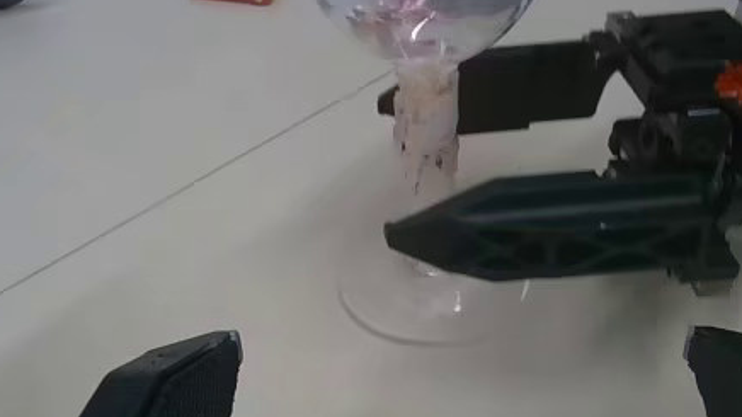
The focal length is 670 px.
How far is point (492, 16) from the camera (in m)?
0.15
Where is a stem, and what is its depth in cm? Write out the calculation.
Pixel: (424, 130)
Edge pixels: (395, 137), (456, 137)
Size in pixels = 456 - 395 = 61 px
Real size ≈ 1.8 cm
Depth = focal length × real size / size in pixels = 670 × 1.8 / 61 = 19.8 cm
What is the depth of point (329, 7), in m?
0.15
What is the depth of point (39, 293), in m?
0.24
